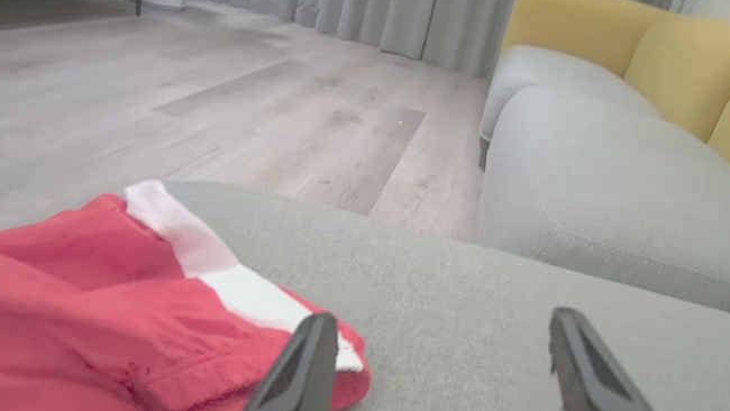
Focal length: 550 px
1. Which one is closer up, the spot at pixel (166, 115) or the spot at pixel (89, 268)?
The spot at pixel (89, 268)
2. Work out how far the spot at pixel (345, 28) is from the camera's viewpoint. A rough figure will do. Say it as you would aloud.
Three hundred eighty-seven centimetres
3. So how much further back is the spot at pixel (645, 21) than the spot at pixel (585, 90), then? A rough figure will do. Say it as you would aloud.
Eighty-five centimetres
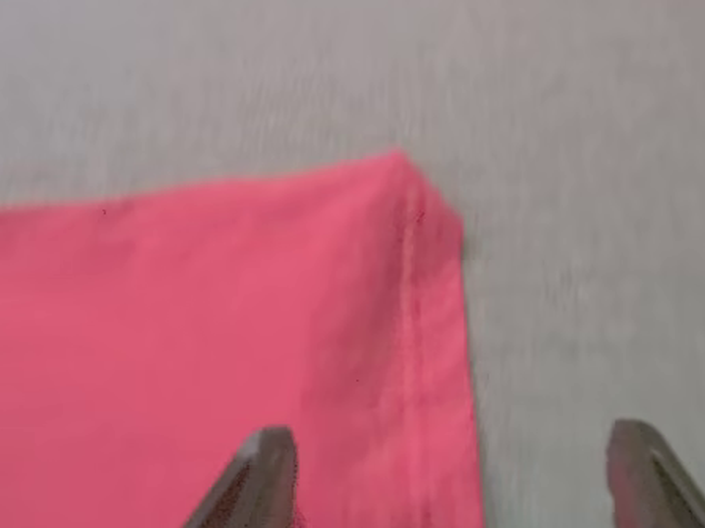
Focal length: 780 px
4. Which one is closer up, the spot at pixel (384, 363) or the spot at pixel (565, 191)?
The spot at pixel (384, 363)
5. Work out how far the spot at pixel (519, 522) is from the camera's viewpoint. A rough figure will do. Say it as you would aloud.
Seventeen centimetres
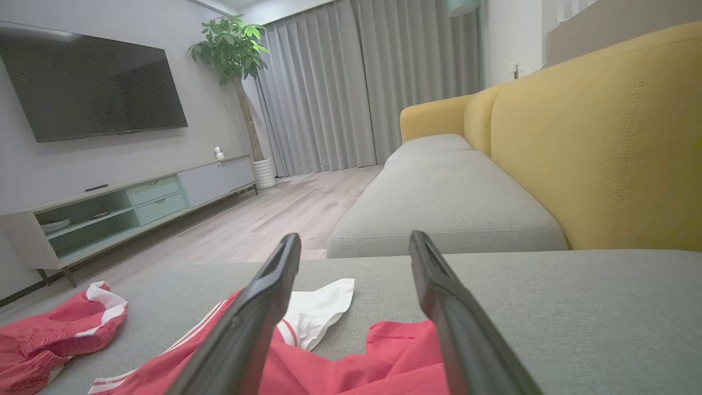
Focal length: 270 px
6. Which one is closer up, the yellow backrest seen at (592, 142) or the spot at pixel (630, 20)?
The yellow backrest seen at (592, 142)
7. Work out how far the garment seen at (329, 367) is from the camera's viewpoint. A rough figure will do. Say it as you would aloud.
Twenty-two centimetres
